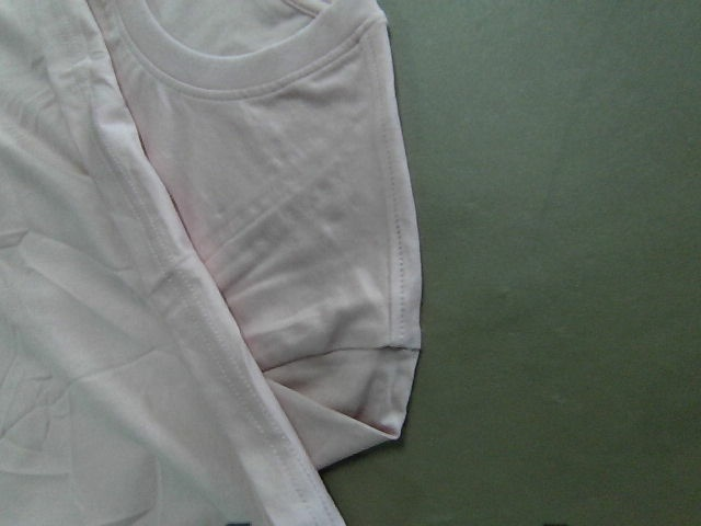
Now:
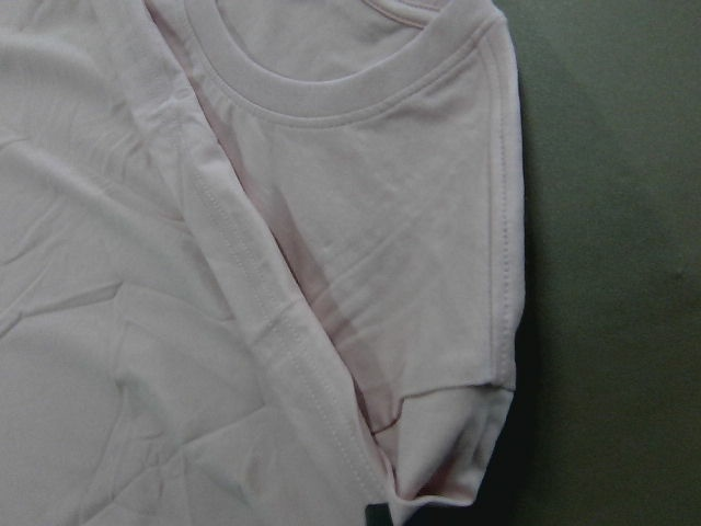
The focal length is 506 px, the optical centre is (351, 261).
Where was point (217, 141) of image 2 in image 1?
[124, 104]
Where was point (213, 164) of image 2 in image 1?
[117, 124]
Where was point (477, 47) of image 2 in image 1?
[359, 43]
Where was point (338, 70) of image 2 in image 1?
[241, 48]
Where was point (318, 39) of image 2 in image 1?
[225, 18]
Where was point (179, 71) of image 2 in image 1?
[96, 33]
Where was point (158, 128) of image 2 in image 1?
[71, 86]
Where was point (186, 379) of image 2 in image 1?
[80, 325]
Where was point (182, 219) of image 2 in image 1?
[87, 175]
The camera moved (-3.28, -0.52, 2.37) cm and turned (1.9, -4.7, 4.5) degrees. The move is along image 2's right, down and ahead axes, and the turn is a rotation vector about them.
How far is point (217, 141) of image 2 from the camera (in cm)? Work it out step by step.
In image 1: (124, 104)
Lens distortion: small
With the camera's turn undone = (124, 104) rotated by (-1.9, 4.7, -4.5) degrees = (164, 143)
Parallax in x = 164 - 217 = -53 px
Pixels from centre = 164 - 351 = -187 px
Depth = (focal length * move right - pixels from centre * move ahead) / parallax = (506 * (-3.28) - (-187) * 2.37) / (-53) = (-1659.68 - (-443.19)) / (-53) = -1216.49 / (-53) = 23.0 cm
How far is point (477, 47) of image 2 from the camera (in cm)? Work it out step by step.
In image 1: (359, 43)
Lens distortion: small
With the camera's turn undone = (359, 43) rotated by (-1.9, 4.7, -4.5) degrees = (384, 60)
Parallax in x = 384 - 477 = -93 px
Pixels from centre = 384 - 351 = 33 px
Depth = (focal length * move right - pixels from centre * move ahead) / parallax = (506 * (-3.28) - 33 * 2.37) / (-93) = (-1659.68 - 78.21) / (-93) = -1737.89 / (-93) = 18.7 cm
